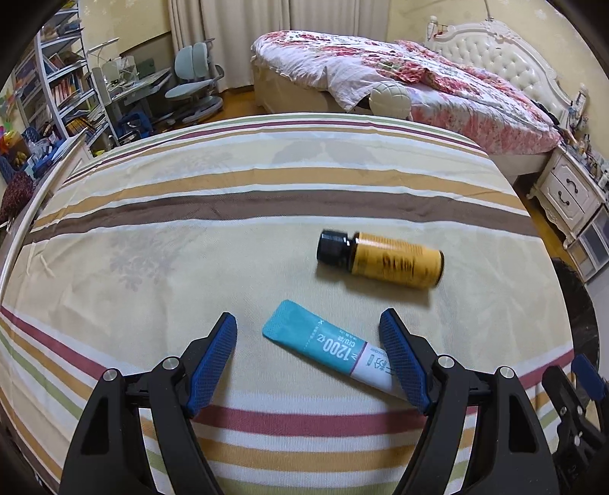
object width the small amber bottle at [373, 256]: 23 mm
the striped cloth at [182, 227] vs the small amber bottle at [373, 256] closest: the small amber bottle
